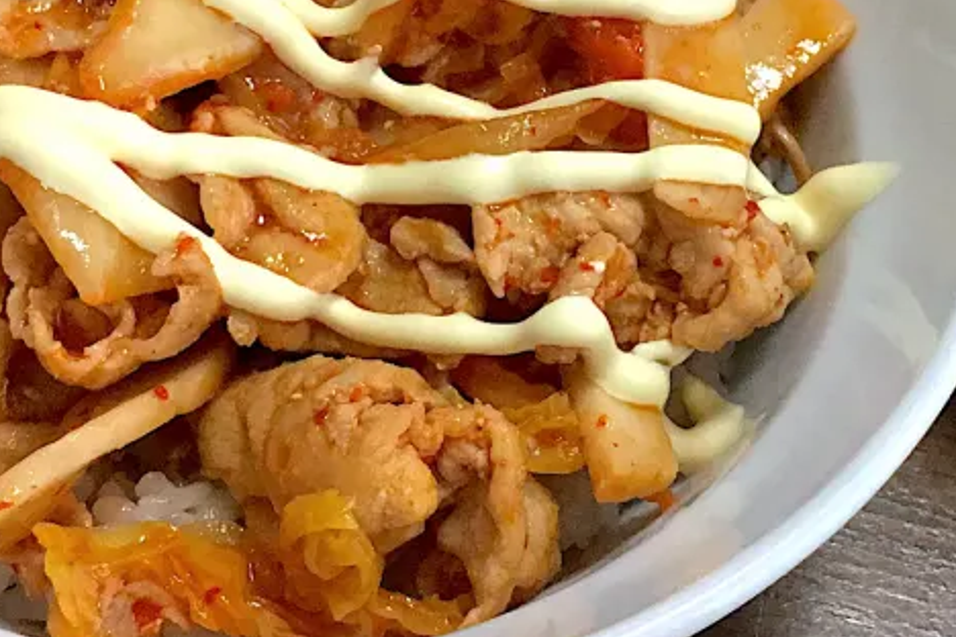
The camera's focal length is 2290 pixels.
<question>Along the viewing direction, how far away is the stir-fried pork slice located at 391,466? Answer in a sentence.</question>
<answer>From where the picture was taken, the stir-fried pork slice located at 391,466 is about 26.6cm away.</answer>
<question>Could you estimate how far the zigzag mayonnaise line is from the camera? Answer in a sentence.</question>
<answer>In camera coordinates, the zigzag mayonnaise line has a depth of 30.1cm.</answer>
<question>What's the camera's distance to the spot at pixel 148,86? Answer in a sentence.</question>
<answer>The estimated depth of the spot at pixel 148,86 from the camera is 29.2cm.</answer>
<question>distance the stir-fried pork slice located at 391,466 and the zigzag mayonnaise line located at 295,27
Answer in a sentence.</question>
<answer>A string stretched from the stir-fried pork slice located at 391,466 to the zigzag mayonnaise line located at 295,27 would measure 6.4cm.</answer>
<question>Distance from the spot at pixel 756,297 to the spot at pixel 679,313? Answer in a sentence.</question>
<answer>Taking depth into account, the spot at pixel 679,313 and the spot at pixel 756,297 are 1.1cm apart.</answer>
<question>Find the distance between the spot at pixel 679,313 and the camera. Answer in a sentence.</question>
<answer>From the look of it, the spot at pixel 679,313 is 29.7cm from the camera.</answer>
